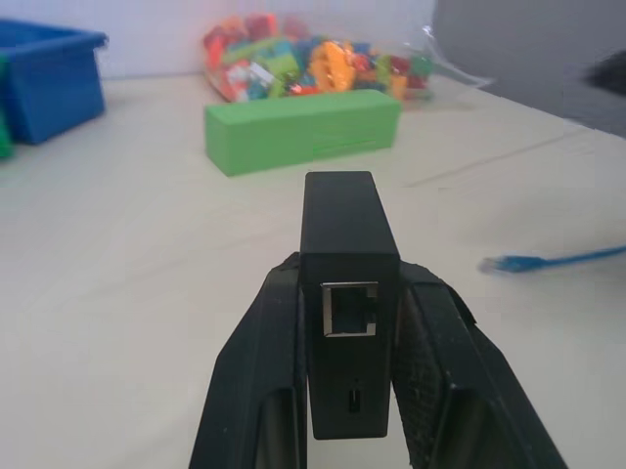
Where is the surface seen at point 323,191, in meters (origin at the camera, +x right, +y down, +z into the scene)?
(0.003, -0.012, 0.104)

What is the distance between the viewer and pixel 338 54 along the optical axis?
46.4 cm

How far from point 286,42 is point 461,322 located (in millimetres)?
489

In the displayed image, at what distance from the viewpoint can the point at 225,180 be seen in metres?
0.347

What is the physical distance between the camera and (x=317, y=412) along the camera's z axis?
0.088 meters

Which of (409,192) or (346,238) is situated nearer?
(346,238)

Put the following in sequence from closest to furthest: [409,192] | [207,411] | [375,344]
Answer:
[207,411] → [375,344] → [409,192]

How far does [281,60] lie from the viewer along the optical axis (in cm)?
44.4

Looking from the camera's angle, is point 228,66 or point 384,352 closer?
point 384,352

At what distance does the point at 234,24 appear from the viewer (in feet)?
1.830

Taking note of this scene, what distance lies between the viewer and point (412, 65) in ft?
1.784

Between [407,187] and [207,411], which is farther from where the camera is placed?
[407,187]

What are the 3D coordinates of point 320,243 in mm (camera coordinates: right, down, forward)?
(1, 2, 79)

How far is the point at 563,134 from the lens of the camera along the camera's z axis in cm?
55.3

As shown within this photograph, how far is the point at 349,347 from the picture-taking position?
8.0cm

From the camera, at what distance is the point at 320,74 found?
17.90 inches

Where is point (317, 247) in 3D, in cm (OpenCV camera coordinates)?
(0.1, 0.2, 7.7)

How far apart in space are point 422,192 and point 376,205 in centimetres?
27.9

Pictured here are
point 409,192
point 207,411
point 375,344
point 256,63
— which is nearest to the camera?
point 207,411

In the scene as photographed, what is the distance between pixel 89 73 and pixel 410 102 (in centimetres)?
41.0

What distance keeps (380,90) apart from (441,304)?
0.484 m

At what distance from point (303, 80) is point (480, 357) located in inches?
17.08

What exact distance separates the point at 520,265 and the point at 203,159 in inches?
11.39
